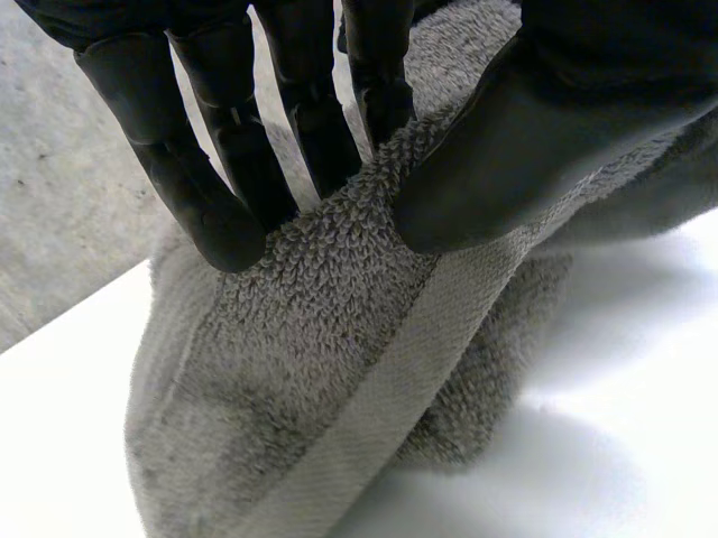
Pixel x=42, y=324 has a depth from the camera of 527 mm.
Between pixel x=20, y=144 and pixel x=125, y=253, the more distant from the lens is pixel x=125, y=253.
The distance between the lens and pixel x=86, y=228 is 556 mm.
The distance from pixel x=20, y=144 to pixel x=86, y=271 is 164 mm.
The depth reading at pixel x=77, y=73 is 543 mm.
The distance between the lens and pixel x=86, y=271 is 558 mm.
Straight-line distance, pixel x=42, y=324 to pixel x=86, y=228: 128 mm.
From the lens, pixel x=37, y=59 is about 515 mm away.
